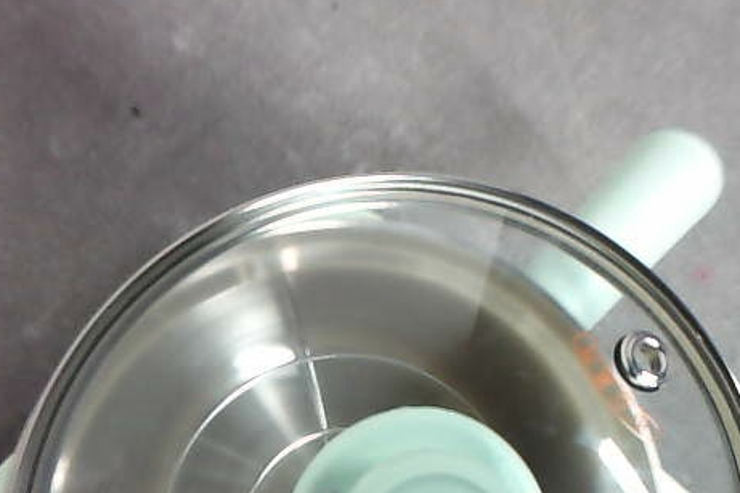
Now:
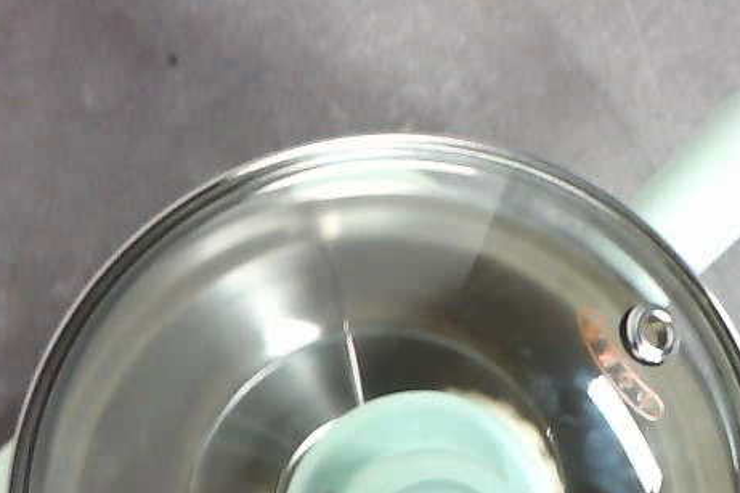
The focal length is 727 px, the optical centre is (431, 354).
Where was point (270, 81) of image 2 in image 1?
[229, 129]
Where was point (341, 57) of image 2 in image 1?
[295, 106]
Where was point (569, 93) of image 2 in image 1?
[508, 136]
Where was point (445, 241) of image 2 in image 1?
[397, 271]
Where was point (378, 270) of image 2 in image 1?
[337, 298]
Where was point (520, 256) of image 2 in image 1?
[465, 281]
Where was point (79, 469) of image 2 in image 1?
[66, 489]
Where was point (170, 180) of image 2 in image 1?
[136, 224]
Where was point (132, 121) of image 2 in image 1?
[97, 169]
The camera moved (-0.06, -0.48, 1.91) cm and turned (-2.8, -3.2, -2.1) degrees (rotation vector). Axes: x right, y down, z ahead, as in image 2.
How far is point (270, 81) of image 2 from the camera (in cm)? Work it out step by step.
Same point in image 1: (229, 129)
Lens distortion: small
Corrected for the turn = (229, 129) rotated by (2.8, 3.2, 2.1) degrees = (278, 86)
Parallax in x = 278 - 270 = 8 px, too small to triangulate
Estimated depth ≈ 30.5 cm
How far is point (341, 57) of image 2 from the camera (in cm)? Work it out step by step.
Same point in image 1: (295, 106)
Lens distortion: small
Corrected for the turn = (295, 106) rotated by (2.8, 3.2, 2.1) degrees = (344, 64)
Parallax in y = 64 - 57 = 7 px, too small to triangulate
Estimated depth ≈ 31.0 cm
